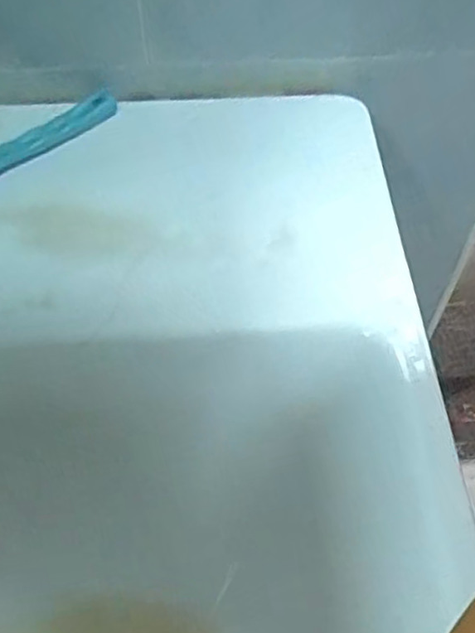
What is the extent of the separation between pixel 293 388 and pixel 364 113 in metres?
0.252

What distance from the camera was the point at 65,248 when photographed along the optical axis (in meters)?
0.490

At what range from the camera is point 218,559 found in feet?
1.502

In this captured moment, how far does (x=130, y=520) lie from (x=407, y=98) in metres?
0.450

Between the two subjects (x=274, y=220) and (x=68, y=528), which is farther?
(x=274, y=220)

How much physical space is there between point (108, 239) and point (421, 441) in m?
0.274

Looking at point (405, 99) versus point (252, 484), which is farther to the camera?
point (405, 99)

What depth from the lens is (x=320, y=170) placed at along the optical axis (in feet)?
1.775

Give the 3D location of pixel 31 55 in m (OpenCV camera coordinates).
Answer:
(-0.159, -0.196, 0.541)

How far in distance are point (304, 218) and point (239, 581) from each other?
0.919 feet

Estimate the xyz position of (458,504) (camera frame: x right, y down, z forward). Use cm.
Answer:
(16.0, 13.6, 45.1)

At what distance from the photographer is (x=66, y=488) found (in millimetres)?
457

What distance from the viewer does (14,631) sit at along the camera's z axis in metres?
0.435

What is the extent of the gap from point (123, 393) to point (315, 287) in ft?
0.514

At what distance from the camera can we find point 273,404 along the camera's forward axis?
0.470 meters

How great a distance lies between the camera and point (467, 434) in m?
1.301

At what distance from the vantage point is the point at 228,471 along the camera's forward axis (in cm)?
46.9

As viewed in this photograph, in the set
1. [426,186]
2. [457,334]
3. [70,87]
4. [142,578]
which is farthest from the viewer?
[457,334]

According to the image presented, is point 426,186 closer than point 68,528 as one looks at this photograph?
No

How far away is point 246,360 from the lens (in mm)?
461

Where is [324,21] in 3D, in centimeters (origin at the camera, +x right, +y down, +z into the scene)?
(7.1, -23.3, 57.0)

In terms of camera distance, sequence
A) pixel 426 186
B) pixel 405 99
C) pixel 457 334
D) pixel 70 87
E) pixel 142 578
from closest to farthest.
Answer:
pixel 142 578, pixel 70 87, pixel 405 99, pixel 426 186, pixel 457 334

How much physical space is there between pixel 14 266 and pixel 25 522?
0.184 m
